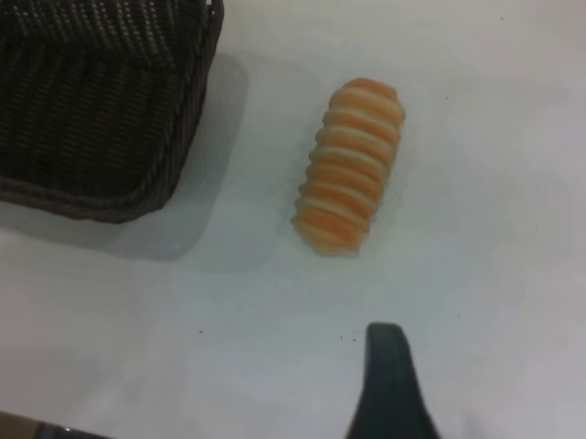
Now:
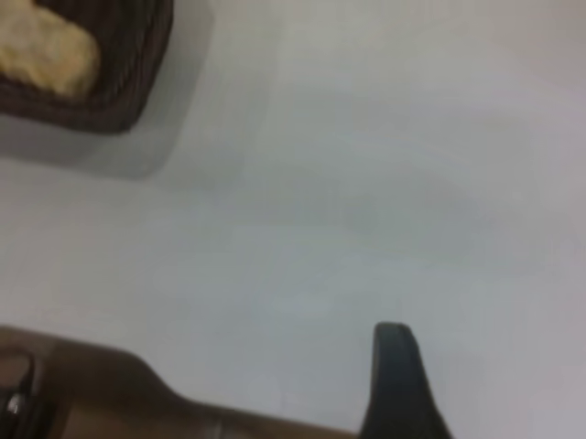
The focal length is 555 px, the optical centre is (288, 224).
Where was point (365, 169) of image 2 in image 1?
[411, 249]
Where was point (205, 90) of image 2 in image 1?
[240, 161]
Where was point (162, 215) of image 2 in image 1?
[195, 300]
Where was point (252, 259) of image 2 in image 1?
[288, 351]
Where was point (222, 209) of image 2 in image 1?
[256, 294]
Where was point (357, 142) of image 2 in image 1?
[401, 218]
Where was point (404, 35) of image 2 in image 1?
[453, 94]
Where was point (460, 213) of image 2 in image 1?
[517, 301]
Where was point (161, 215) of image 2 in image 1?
[194, 300]
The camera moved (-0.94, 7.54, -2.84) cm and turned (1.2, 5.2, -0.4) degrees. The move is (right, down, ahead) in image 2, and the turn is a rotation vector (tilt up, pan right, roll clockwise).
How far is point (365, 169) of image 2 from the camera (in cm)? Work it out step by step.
Match in image 1: (411, 249)
Lens distortion: small
With the camera's turn undone = (411, 249) rotated by (-1.2, -5.2, 0.4) degrees = (359, 261)
Shift in y = 261 − 169 = 92 px
Pixels from centre = 261 − 224 = 37 px
Depth = (focal length × move down − pixels from centre × move ahead) ÷ shift = (555 × 7.54 − 37 × (-2.84)) ÷ 92 = (4184.7 − (-105.08)) ÷ 92 = 4289.78 ÷ 92 = 46.6 cm
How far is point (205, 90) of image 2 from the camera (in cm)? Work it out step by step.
Match in image 1: (240, 161)
Lens distortion: small
With the camera's turn undone = (240, 161) rotated by (-1.2, -5.2, 0.4) degrees = (189, 172)
Shift in y = 172 − 90 = 82 px
Pixels from centre = 172 − 224 = -52 px
Depth = (focal length × move down − pixels from centre × move ahead) ÷ shift = (555 × 7.54 − (-52) × (-2.84)) ÷ 82 = (4184.7 − 147.68) ÷ 82 = 4037.02 ÷ 82 = 49.2 cm
